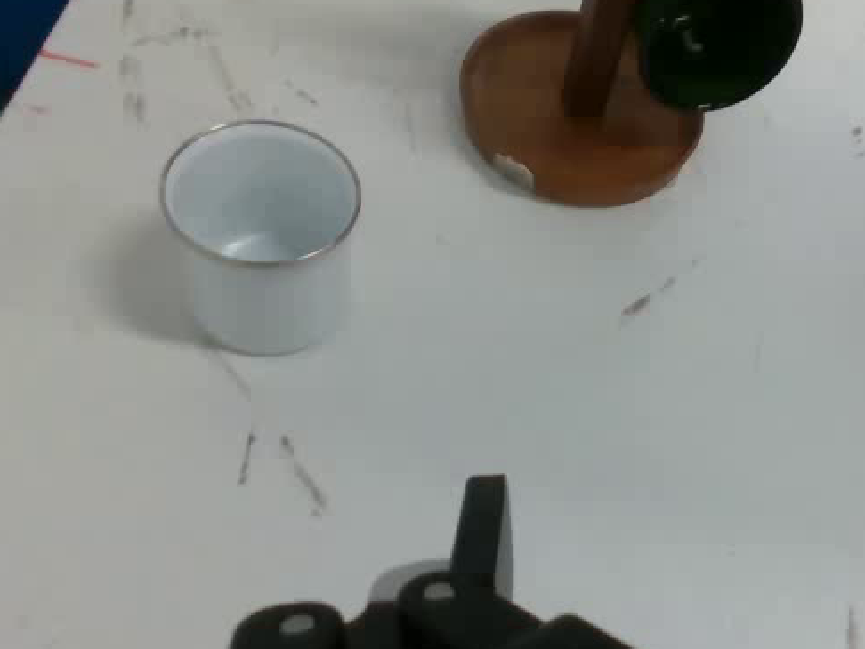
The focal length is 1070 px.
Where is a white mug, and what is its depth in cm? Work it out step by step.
Position in the image: (262, 200)
Edges: (260, 121), (260, 354)
Size in the image = 354 − 121 = 233 px
Real size ≈ 11.0 cm
Depth = focal length × real size / size in the image = 1070 × 11.0 / 233 = 50.5 cm
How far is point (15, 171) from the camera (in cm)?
56.9
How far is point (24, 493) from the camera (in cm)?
47.8
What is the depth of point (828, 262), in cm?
64.5
